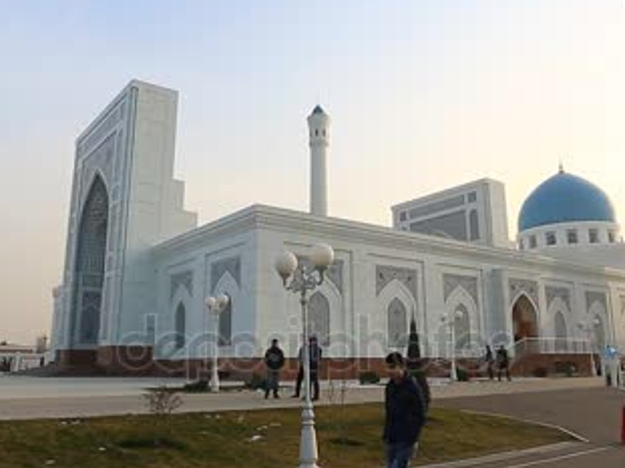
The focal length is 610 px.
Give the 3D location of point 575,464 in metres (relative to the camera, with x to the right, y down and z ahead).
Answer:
(4.00, 3.52, 9.38)

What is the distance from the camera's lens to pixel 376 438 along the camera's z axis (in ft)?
37.0

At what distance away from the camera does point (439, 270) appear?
32663mm

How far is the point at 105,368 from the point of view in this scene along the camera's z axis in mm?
33344

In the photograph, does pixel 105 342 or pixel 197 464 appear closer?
pixel 197 464

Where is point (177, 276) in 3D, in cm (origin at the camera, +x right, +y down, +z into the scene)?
(-708, 223, 3233)

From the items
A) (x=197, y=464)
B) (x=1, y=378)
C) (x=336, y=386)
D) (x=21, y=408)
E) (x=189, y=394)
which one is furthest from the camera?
(x=1, y=378)

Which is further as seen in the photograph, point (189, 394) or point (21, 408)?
point (189, 394)

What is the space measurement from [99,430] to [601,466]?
7.81 m

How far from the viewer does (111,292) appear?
3346 centimetres

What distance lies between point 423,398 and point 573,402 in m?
13.8

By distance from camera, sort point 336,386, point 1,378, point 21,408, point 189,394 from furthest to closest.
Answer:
1. point 1,378
2. point 336,386
3. point 189,394
4. point 21,408

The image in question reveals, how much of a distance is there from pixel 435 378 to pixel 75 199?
26939mm

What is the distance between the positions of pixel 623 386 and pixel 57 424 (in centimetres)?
2089

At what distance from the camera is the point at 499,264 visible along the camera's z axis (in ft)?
117

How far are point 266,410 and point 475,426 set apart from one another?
4453 mm

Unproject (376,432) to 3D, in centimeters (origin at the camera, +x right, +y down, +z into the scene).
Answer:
(122, 379, 1173)

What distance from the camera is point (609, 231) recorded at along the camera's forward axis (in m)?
51.9

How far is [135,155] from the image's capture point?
113ft

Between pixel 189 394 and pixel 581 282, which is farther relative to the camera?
pixel 581 282

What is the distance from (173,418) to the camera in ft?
37.6

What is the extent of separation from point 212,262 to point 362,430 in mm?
18474

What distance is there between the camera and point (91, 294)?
129ft
